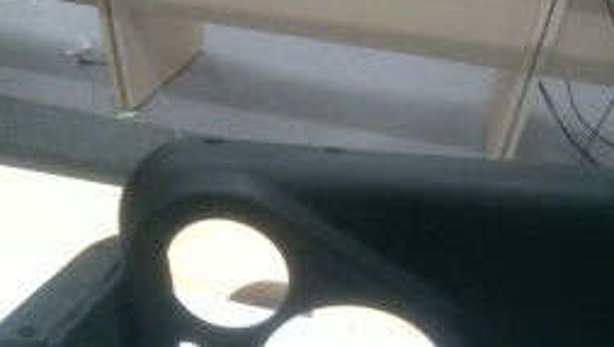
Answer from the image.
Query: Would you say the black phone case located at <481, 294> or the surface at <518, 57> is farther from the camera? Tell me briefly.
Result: I'd go with the surface at <518, 57>.
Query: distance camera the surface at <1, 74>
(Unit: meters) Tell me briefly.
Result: Somewhere near 1.95 meters.
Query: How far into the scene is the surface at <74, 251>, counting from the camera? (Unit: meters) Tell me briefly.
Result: 0.32 meters, roughly.
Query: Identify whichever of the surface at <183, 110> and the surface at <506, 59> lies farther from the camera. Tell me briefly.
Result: It's the surface at <183, 110>.
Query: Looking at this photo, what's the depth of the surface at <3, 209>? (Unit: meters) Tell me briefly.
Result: The surface at <3, 209> sits about 0.35 meters away.
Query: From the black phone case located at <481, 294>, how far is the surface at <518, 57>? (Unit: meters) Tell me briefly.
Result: Best guess: 1.52 meters.
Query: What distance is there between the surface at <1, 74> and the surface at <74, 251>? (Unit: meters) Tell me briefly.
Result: 1.94 meters
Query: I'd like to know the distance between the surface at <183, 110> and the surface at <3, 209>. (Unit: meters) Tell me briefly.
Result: I get 1.48 meters.
